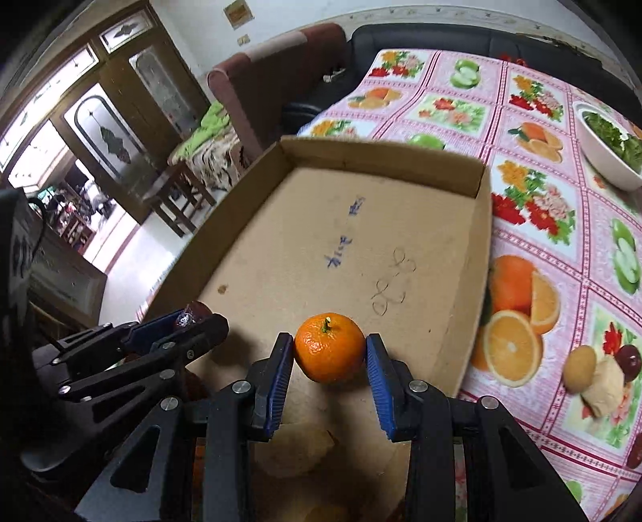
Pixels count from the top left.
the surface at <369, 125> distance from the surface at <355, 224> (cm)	17.2
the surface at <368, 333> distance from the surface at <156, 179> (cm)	316.0
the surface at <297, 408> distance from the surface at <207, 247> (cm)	15.2
